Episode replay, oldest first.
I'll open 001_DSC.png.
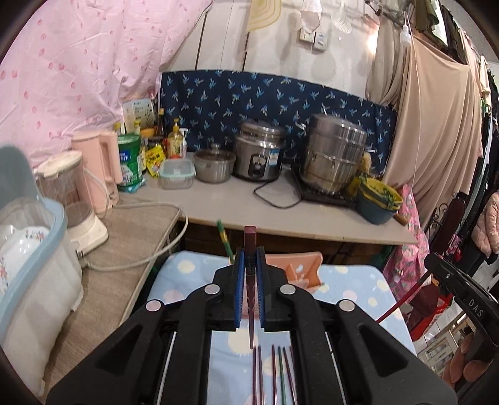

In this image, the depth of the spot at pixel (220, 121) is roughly 101.5 centimetres.
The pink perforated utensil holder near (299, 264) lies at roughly 37.7 centimetres from the camera.
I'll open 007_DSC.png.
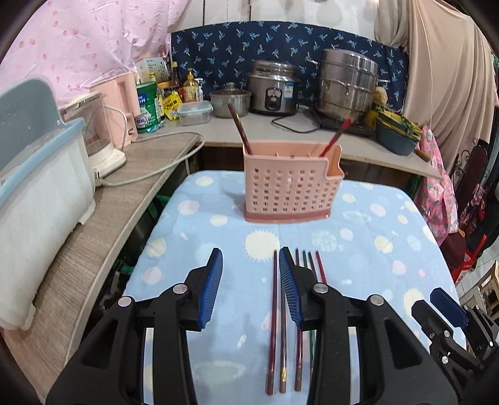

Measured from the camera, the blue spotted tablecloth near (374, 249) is 31.6 centimetres away.
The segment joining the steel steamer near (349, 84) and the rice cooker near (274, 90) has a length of 32.0 centimetres.
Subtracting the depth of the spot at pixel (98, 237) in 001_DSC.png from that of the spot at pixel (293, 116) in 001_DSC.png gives 60.3 centimetres.
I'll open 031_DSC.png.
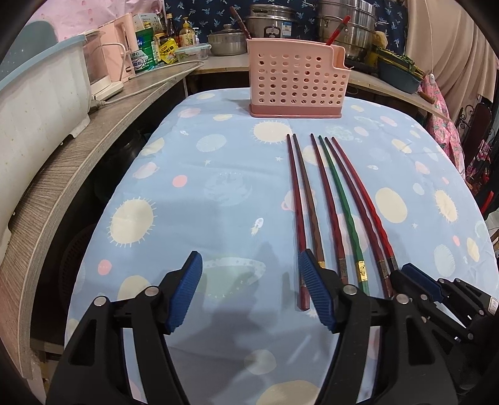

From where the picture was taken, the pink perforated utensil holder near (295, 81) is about 26.9 centimetres away.
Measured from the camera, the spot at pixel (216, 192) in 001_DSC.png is 74.9 centimetres away.
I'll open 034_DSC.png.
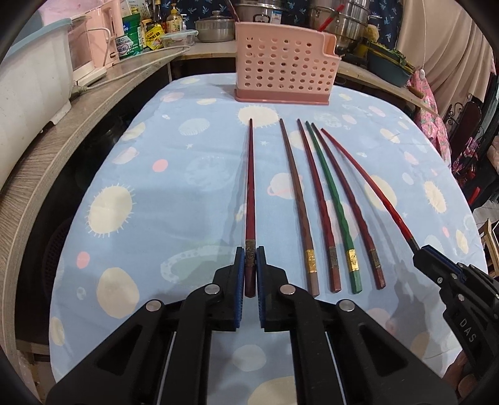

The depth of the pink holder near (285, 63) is 24.7 centimetres.
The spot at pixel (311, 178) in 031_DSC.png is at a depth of 22.2 centimetres.
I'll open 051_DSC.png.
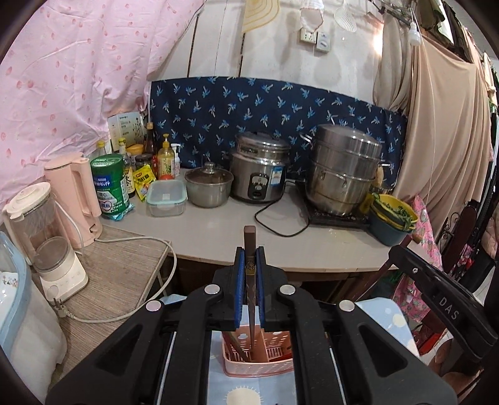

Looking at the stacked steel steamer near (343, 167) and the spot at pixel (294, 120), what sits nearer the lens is the stacked steel steamer near (343, 167).
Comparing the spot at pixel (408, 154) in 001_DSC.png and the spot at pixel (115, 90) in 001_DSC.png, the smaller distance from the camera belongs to the spot at pixel (115, 90) in 001_DSC.png.
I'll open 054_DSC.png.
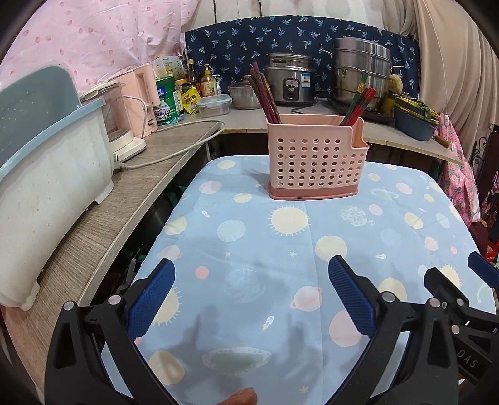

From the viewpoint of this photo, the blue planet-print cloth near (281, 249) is 26.9 centimetres away.
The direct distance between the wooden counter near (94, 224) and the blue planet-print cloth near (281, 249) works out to 30.8 centimetres.
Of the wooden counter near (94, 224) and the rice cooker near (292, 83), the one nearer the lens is the wooden counter.
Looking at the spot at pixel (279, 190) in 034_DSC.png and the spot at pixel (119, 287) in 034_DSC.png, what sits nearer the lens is the spot at pixel (119, 287) in 034_DSC.png.
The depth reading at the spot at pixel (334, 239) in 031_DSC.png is 17.0 centimetres.
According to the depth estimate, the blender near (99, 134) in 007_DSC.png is 43.8 centimetres from the camera.
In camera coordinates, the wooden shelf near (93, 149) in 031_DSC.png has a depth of 18.1 centimetres.
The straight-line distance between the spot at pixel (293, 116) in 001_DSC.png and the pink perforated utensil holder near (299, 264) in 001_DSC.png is 85.0 centimetres.
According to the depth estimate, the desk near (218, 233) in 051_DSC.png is 59.0 centimetres from the camera.
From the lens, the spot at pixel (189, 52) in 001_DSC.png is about 85.8 centimetres away.
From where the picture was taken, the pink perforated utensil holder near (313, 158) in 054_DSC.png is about 29.9 centimetres away.
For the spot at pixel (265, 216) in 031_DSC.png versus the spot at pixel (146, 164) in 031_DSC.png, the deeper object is the spot at pixel (146, 164) in 031_DSC.png.
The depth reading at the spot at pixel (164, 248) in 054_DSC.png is 28.2 centimetres.
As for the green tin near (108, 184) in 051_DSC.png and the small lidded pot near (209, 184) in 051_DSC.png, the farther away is the small lidded pot.
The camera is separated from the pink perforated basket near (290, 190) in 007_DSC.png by 32.7 centimetres.
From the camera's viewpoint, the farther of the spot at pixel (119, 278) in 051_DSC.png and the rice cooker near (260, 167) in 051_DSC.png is the rice cooker near (260, 167) in 051_DSC.png.
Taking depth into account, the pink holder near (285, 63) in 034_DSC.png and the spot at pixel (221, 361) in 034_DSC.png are 37.8 centimetres apart.
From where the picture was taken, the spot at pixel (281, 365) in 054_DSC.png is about 14.7 centimetres away.
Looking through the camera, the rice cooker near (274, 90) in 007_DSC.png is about 72.1 centimetres away.
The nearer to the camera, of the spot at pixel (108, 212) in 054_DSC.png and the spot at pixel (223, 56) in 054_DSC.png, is the spot at pixel (108, 212) in 054_DSC.png.
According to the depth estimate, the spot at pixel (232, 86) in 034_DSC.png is 34.2 centimetres from the camera.
